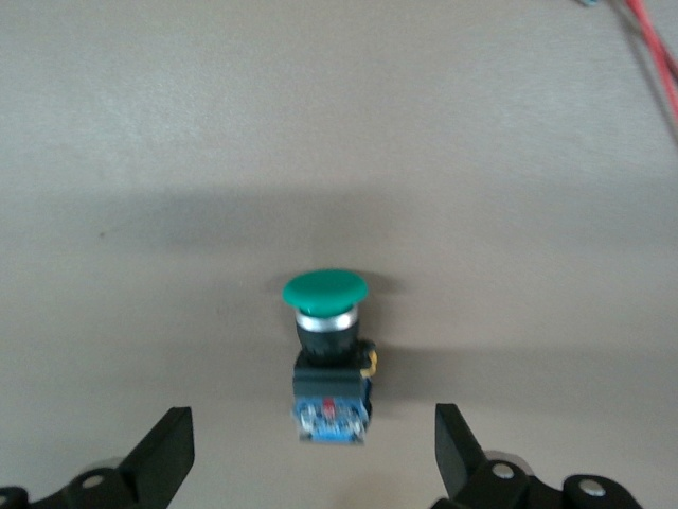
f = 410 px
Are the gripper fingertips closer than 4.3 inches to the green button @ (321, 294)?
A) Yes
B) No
A

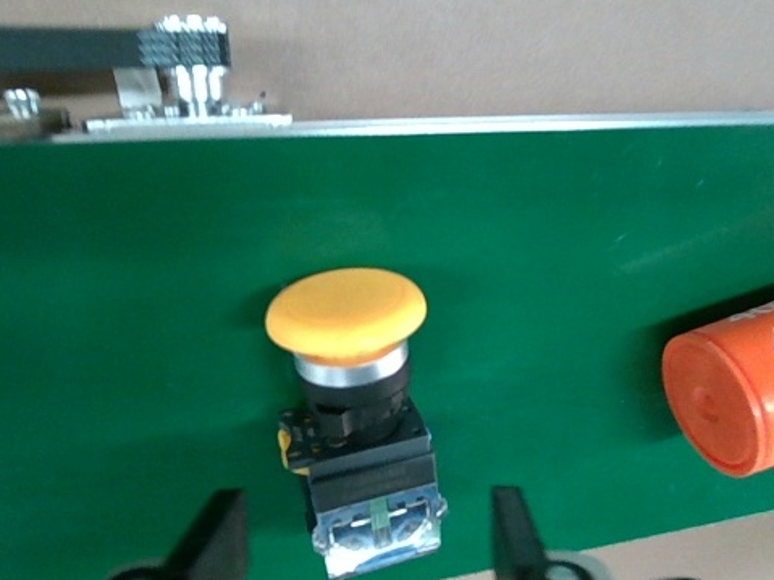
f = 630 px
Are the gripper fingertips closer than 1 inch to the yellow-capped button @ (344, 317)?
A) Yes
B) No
B

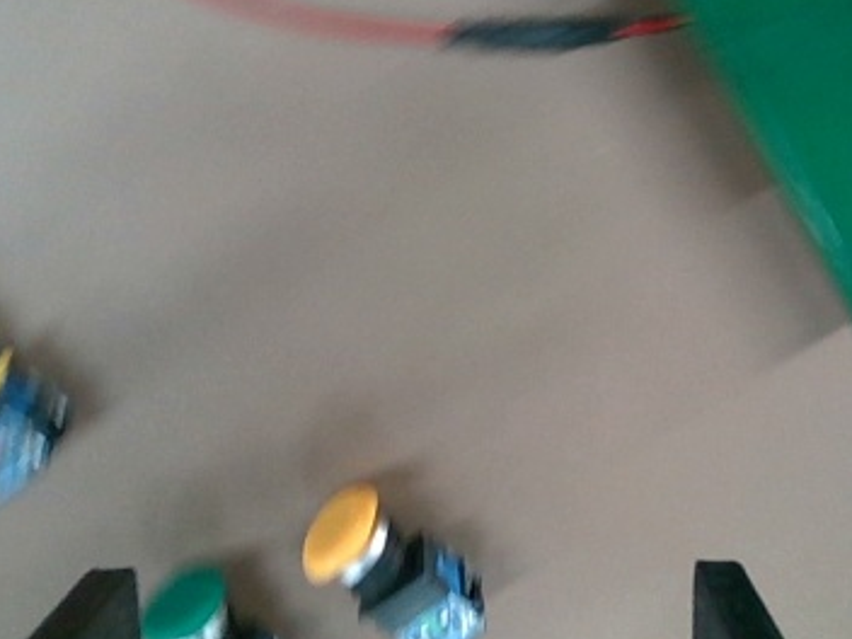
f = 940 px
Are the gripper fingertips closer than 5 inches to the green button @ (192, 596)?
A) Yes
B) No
B

